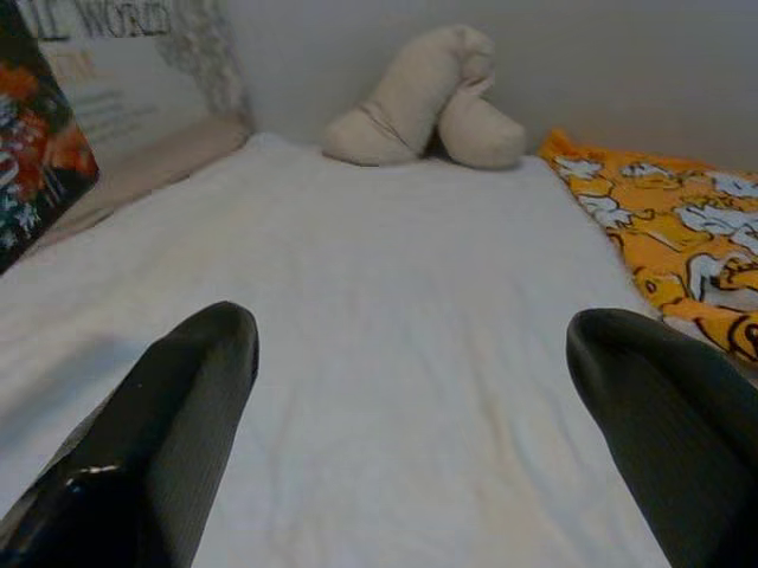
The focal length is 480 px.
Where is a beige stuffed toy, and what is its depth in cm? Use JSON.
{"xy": [426, 99], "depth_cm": 106.9}
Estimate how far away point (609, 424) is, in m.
0.088
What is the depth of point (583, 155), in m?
1.175
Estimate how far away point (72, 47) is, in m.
0.765
